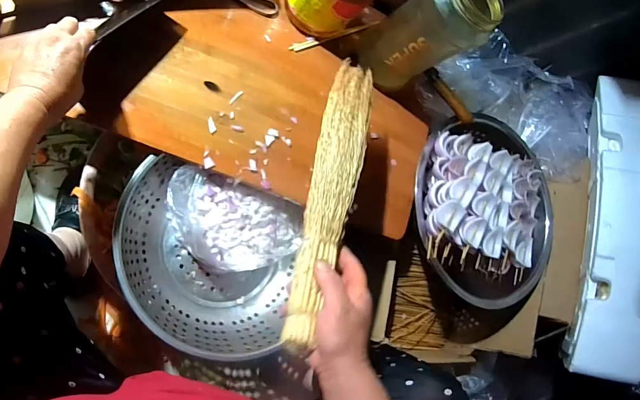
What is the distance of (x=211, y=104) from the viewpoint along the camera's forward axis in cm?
52.7

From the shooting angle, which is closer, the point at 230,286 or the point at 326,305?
the point at 326,305

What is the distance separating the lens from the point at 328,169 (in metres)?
0.445

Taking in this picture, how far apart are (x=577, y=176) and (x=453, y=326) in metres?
0.467

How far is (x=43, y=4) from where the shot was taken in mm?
446

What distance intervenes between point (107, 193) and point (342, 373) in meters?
0.457

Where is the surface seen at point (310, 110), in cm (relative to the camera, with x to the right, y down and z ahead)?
(-1.3, -13.6, 58.6)

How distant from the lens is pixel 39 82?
283 millimetres

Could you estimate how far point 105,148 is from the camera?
55.1cm

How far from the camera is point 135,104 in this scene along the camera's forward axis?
476mm

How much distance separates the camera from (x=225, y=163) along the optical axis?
0.530 m

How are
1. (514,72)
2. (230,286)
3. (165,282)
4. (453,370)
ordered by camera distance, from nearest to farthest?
(165,282) → (230,286) → (514,72) → (453,370)

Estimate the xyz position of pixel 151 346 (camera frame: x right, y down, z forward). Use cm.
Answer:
(-33.7, 29.7, 69.7)

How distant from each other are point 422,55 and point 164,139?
1.267 ft

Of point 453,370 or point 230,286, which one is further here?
point 453,370

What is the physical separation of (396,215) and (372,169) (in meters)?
0.088

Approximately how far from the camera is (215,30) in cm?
53.3

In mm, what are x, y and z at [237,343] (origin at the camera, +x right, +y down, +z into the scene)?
(-120, 216, 549)

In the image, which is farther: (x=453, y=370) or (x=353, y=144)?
(x=453, y=370)

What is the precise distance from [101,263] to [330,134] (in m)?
0.395

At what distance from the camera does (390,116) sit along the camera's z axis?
25.54 inches

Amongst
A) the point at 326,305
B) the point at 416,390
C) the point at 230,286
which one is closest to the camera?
the point at 326,305

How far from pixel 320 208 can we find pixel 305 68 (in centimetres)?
26.6
